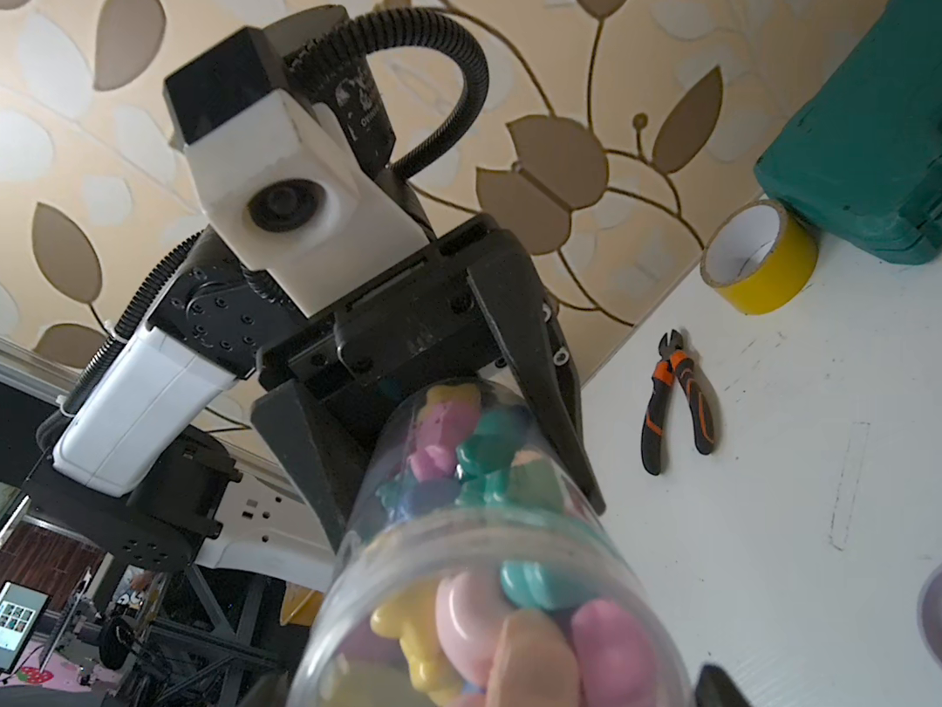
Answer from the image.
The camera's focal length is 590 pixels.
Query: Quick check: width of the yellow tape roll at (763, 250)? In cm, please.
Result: I'd put it at 9.7 cm.
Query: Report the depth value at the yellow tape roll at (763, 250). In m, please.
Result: I'd estimate 0.546 m.
